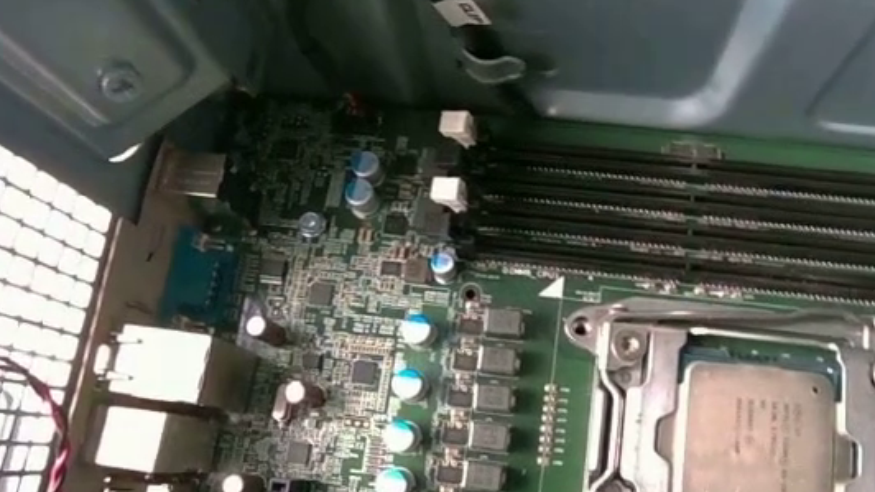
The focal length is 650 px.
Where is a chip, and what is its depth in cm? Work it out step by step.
Pixel: (757, 423)
Edges: (674, 445), (833, 456)
Size in pixels = √((833 - 674)² + (456 - 445)²) = 159 px
Physical size ≈ 4.0 cm
Distance from the camera = focal length × physical size / size in pixels = 650 × 4.0 / 159 = 16.4 cm
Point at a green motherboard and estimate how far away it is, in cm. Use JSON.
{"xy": [344, 285], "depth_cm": 18.8}
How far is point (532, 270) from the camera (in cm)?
18.7
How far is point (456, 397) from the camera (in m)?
0.178
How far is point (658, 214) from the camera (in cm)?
18.7
